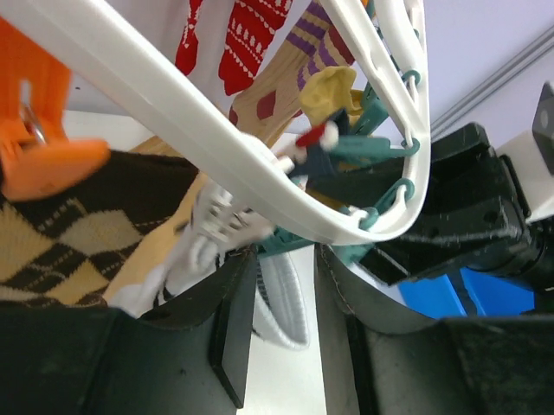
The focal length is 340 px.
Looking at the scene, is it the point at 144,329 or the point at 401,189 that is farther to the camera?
the point at 401,189

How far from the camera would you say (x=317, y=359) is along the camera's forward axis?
1.754 ft

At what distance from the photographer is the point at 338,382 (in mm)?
67

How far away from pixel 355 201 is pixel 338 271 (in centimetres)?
15.8

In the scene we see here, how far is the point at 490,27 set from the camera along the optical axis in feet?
2.230

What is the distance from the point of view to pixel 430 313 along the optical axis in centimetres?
63.3

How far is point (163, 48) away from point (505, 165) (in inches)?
18.54

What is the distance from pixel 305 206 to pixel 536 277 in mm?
234

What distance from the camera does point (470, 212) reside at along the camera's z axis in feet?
0.645

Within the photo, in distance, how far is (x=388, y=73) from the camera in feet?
0.610

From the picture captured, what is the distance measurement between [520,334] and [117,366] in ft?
0.132

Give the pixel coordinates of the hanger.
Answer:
(199, 138)

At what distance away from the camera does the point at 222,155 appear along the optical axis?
0.093 m

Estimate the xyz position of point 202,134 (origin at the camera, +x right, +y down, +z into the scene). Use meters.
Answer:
(-0.021, -0.019, 0.088)

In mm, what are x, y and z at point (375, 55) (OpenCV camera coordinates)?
(51, -84, 184)

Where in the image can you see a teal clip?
(367,147)

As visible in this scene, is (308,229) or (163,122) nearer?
(163,122)

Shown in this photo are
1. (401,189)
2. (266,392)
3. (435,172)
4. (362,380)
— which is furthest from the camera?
(266,392)

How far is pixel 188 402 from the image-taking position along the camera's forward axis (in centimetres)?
5.7
